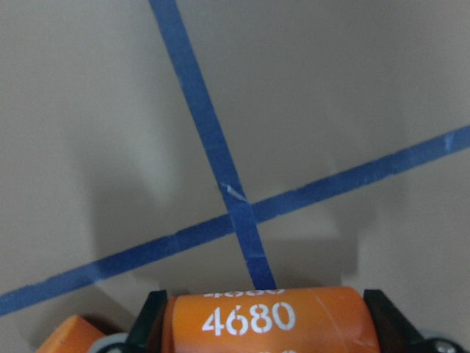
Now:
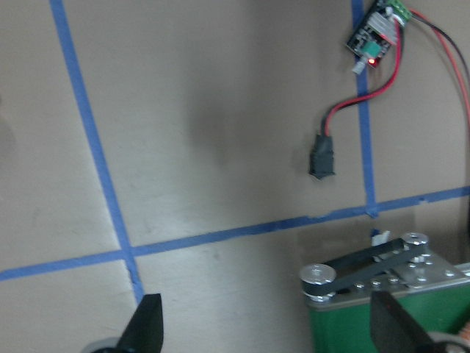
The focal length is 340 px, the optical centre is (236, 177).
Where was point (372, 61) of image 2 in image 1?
out of view
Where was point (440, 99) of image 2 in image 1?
out of view
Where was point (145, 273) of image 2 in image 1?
out of view
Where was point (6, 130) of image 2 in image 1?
out of view
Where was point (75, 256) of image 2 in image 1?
out of view
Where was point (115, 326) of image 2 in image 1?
out of view
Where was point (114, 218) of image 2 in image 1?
out of view
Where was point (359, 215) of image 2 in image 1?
out of view
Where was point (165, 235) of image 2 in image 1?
out of view
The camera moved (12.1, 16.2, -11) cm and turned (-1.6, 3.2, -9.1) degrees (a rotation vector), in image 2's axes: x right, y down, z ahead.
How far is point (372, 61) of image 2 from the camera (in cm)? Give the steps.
Same point in image 1: out of view, so can't triangulate
Depth ≈ 29.8 cm
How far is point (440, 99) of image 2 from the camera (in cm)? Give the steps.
Same point in image 1: out of view, so can't triangulate
Depth ≈ 31.4 cm
